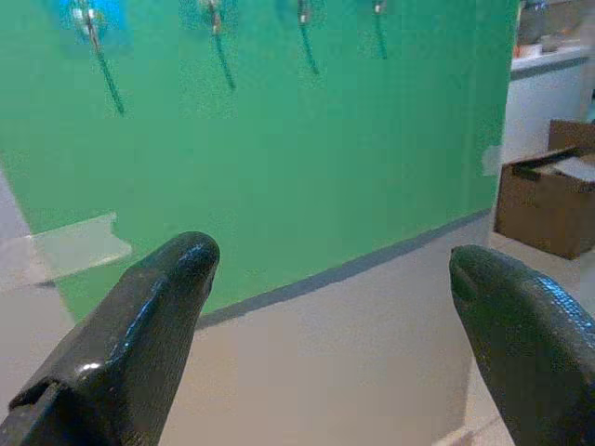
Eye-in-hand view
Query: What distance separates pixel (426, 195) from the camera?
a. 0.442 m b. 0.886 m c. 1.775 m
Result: a.
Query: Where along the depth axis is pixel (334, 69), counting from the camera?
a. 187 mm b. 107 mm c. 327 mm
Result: c.
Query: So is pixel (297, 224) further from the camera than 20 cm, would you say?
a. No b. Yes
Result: b.
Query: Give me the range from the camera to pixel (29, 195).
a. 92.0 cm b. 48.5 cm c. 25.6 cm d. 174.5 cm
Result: c.
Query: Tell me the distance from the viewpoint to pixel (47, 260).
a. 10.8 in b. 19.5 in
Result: a.
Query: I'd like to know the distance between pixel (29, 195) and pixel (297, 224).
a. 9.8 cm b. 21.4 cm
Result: b.
